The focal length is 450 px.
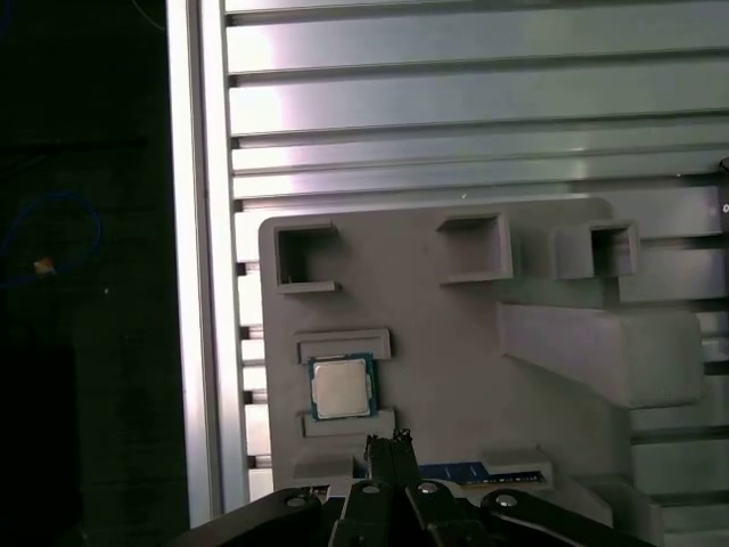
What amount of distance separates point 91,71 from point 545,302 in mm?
1318

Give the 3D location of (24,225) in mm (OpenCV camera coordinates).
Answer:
(-870, -138, 1138)

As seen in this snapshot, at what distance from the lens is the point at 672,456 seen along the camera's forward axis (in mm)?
277

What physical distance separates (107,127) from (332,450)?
1.193 m

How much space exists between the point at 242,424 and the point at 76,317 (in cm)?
107.3

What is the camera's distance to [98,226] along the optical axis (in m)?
1.140

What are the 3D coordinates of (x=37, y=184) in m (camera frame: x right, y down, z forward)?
(-0.841, -0.244, 1.142)

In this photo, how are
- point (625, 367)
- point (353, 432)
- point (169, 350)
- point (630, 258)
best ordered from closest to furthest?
point (625, 367)
point (630, 258)
point (353, 432)
point (169, 350)

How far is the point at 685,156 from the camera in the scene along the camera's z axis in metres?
0.284

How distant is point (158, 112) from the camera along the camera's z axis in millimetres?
1147

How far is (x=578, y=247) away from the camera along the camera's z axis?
0.243 m

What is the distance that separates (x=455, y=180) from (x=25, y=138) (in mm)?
1303

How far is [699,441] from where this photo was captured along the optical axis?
0.278 m

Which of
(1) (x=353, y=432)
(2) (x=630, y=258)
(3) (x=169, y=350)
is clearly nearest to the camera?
(2) (x=630, y=258)

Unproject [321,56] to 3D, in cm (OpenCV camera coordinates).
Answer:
(-2.7, -14.2, 28.5)

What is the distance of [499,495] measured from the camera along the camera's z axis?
10.7cm

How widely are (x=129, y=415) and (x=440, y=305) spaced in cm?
110.8

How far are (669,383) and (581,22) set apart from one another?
25.3cm

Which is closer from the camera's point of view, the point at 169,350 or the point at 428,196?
the point at 428,196

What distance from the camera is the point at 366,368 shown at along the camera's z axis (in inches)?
10.24

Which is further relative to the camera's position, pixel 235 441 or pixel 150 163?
pixel 150 163

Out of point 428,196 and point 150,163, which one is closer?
point 428,196

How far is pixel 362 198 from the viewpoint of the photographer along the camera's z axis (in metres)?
0.284
